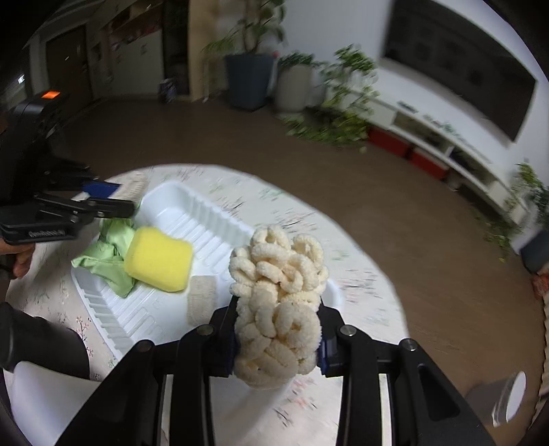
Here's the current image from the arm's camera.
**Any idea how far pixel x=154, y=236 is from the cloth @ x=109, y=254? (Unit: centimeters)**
5.7 cm

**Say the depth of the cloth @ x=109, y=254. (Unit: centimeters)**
16.8 cm

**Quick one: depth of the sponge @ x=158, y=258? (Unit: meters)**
0.180 m

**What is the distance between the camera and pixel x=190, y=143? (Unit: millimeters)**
1256 mm

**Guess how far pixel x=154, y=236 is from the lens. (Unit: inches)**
7.2 in

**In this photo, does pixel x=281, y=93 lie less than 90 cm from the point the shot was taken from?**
No

